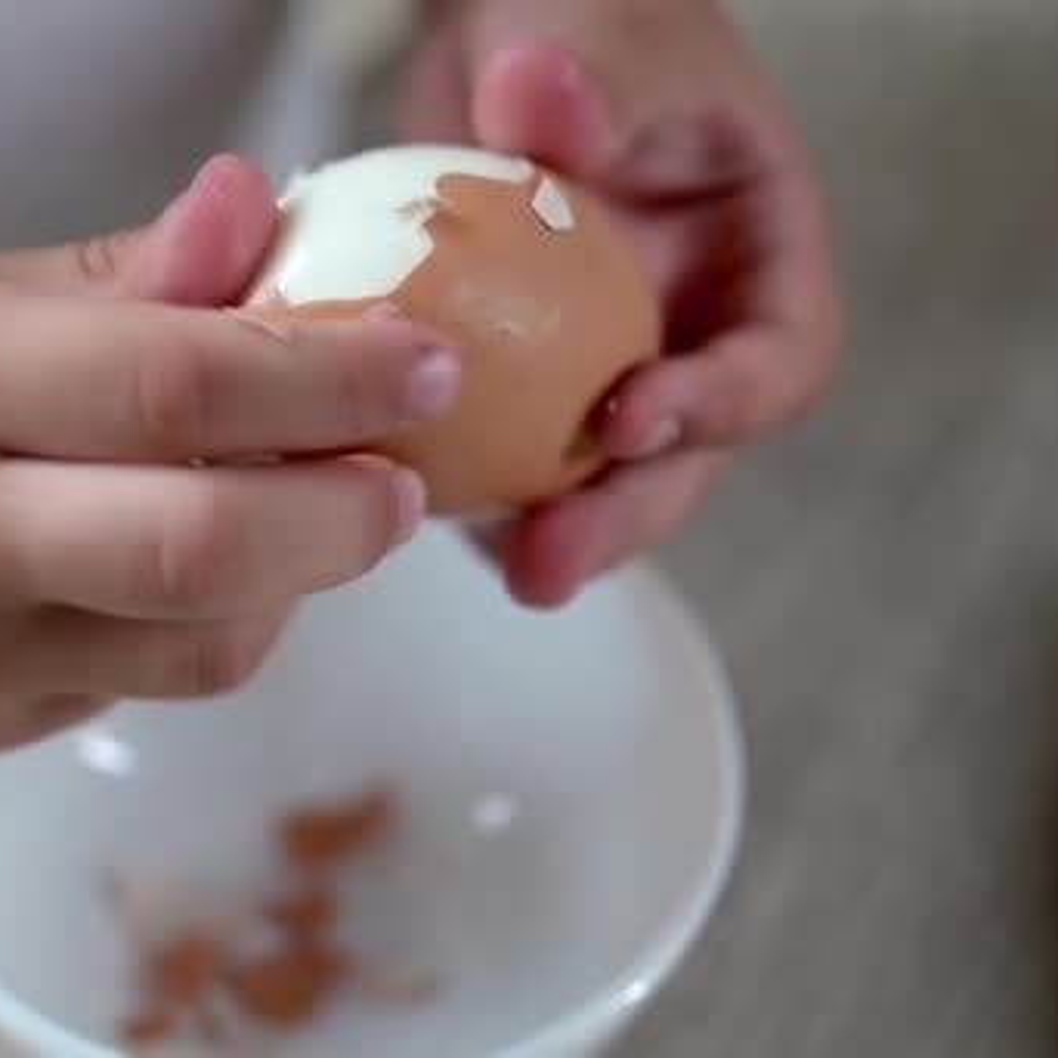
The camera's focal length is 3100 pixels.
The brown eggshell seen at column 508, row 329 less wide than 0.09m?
Yes.
